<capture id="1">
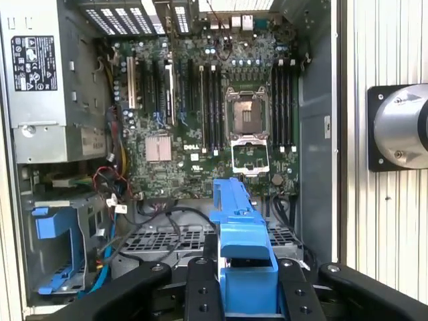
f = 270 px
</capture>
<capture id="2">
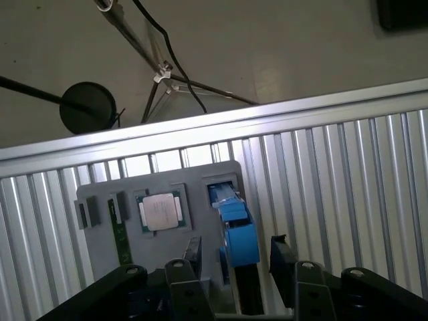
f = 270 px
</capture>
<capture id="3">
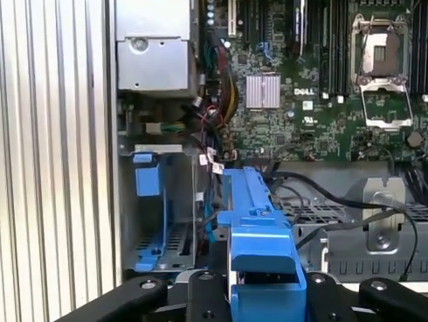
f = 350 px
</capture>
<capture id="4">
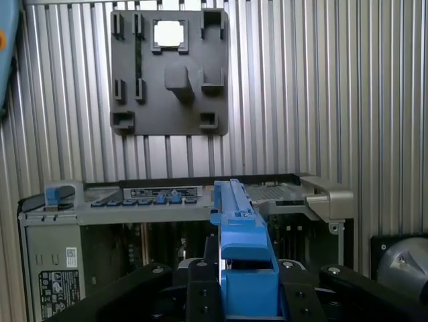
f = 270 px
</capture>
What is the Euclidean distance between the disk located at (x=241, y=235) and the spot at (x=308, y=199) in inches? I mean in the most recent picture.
9.6
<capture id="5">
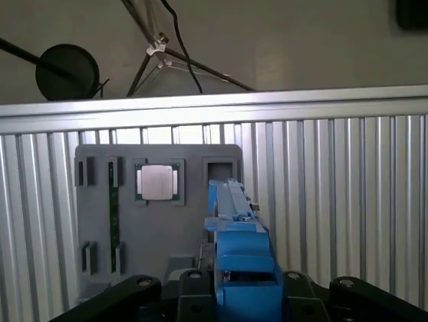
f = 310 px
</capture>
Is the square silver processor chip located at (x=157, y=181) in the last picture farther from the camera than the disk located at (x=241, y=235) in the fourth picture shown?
Yes
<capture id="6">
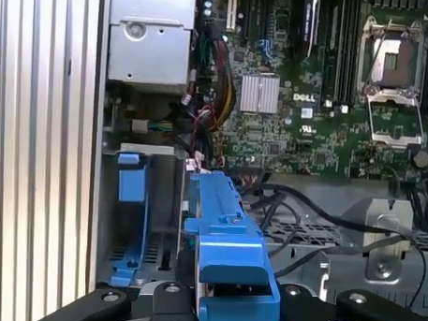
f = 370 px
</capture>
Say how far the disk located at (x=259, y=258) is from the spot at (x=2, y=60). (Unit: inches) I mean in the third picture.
20.9
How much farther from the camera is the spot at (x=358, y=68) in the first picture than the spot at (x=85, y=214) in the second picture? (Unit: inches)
7.6
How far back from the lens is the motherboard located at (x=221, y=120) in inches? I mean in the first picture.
18.6
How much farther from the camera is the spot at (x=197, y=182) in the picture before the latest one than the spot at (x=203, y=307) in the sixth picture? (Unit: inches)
10.8
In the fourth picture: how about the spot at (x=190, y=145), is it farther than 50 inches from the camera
No
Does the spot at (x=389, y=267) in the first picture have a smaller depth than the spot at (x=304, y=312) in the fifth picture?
No
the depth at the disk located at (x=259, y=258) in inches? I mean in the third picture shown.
4.2
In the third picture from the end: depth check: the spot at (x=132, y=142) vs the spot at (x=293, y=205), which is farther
spot at (x=132, y=142)
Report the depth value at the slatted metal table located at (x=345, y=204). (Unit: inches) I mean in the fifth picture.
15.6
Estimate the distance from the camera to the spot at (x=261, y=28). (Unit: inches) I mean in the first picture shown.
18.0
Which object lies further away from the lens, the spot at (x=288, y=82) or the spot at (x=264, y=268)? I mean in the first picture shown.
spot at (x=288, y=82)
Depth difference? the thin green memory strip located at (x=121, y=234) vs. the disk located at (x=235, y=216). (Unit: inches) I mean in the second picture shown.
5.2
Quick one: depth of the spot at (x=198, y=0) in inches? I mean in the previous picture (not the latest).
45.8
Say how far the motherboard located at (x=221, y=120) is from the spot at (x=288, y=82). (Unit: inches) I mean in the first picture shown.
5.5
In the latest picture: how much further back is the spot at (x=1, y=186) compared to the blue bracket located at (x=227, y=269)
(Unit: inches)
14.5
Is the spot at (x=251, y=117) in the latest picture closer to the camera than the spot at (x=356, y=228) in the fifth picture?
No
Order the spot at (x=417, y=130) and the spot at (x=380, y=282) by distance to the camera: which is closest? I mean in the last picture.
spot at (x=380, y=282)
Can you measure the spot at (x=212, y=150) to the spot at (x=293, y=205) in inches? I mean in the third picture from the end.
7.7
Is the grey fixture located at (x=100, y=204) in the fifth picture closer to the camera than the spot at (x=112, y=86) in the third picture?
No
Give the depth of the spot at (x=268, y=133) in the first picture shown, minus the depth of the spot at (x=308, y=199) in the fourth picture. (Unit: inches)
5.6
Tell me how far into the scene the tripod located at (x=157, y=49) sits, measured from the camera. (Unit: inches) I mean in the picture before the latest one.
32.1
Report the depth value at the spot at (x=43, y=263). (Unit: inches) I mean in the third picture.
20.7
